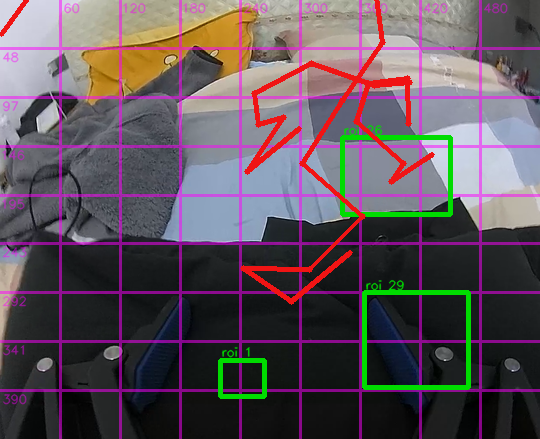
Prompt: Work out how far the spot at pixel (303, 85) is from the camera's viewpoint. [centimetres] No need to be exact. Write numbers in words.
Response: forty-nine centimetres

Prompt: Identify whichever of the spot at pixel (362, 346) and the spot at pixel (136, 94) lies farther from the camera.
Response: the spot at pixel (136, 94)

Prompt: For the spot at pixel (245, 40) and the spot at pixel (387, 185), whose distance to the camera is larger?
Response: the spot at pixel (245, 40)

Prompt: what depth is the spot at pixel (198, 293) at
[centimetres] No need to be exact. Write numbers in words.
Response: twelve centimetres

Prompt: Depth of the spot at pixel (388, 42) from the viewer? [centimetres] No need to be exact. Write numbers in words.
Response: fifty-nine centimetres

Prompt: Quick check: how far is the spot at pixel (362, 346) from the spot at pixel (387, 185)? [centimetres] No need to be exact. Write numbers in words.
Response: twenty-seven centimetres

